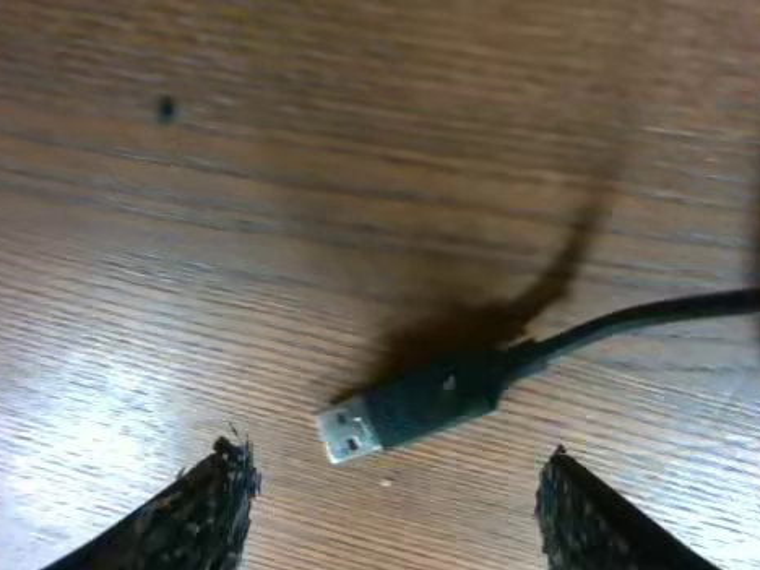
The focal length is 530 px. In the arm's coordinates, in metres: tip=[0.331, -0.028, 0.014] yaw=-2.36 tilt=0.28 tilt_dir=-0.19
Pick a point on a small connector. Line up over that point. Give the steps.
Small connector: pixel (445, 392)
Where the gripper would land: (411, 443)
Error right in the picture ~ 0.006 m
Error up in the picture ~ 0.012 m
Picture right, in the arm's axes = (cos(yaw), sin(yaw)) = (cos(-2.36), sin(-2.36)) = (-0.710, -0.704)
Picture up, in the arm's axes = (-sin(yaw), cos(yaw)) = (0.704, -0.710)
Move = error right * picture right + error up * picture up = 0.006 * (-0.710, -0.704) + 0.012 * (0.704, -0.710) = (0.004, -0.013) m
Goal = tip + move = (0.331, -0.028) + (0.004, -0.013) = (0.335, -0.041) m
Distance to move = sqrt(0.004**2 + (-0.013)**2) = 0.014 m
Lined up before moving (within 0.02 m)? 0.014 < 0.02, so yes
